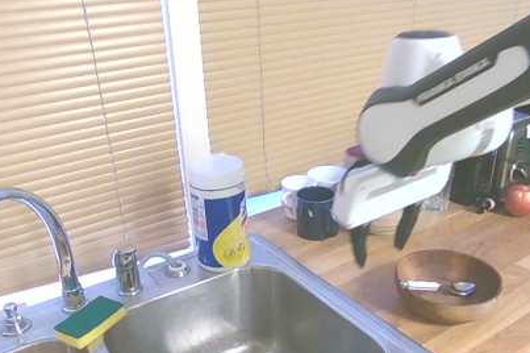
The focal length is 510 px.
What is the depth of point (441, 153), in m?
0.547
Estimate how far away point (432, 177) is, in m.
0.758
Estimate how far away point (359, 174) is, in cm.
69.0
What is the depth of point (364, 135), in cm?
56.7
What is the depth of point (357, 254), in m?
0.783
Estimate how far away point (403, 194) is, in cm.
74.0
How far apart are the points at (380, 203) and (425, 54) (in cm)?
21.4
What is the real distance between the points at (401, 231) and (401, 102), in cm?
34.3
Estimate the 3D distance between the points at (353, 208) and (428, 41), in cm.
23.0
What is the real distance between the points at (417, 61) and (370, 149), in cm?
13.6
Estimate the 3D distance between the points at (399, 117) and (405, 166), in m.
0.053
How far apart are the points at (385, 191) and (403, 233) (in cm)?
12.8
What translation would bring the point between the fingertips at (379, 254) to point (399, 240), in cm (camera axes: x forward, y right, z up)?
1.1, 3.5, 2.2
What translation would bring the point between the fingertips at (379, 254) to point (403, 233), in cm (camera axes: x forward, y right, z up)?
-0.2, 3.7, 3.4
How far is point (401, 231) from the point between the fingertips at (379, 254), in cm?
5.2
